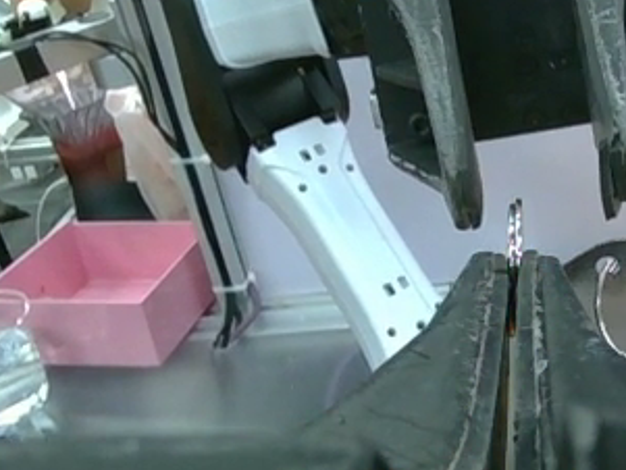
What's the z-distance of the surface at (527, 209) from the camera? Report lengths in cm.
81.8 cm
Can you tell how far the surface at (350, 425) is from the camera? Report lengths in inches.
3.2 in
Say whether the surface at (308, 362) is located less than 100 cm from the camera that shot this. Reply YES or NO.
YES
